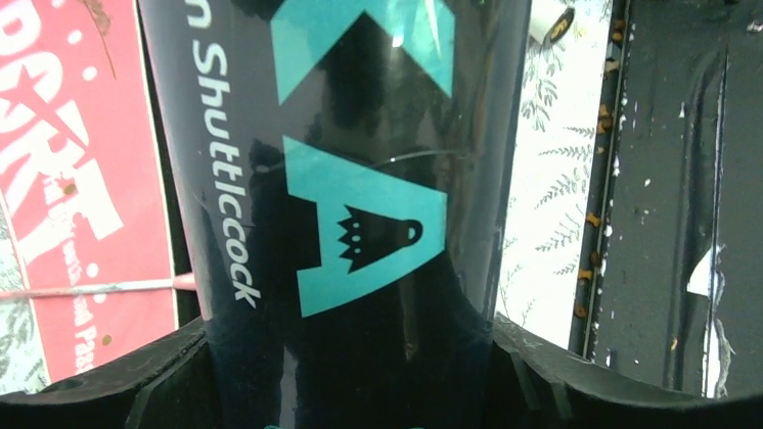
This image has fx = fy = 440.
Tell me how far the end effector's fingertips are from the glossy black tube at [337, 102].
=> Something like 10.0 cm.
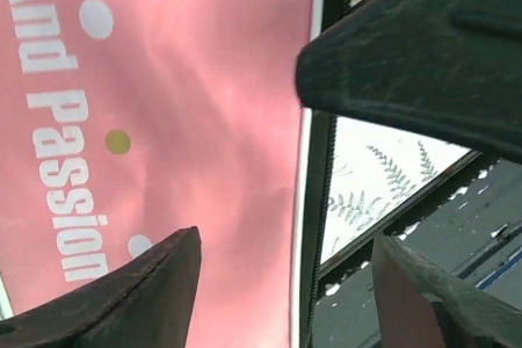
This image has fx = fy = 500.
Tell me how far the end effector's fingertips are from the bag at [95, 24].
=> Something like 9.2 cm.
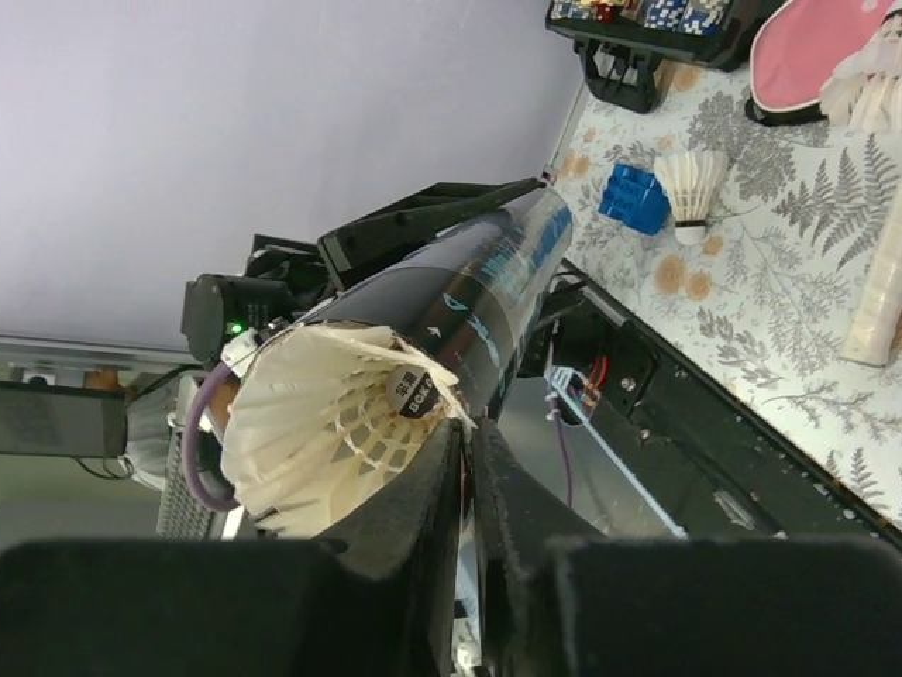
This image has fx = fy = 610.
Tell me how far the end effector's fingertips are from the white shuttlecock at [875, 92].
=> Something like 40.3 cm.
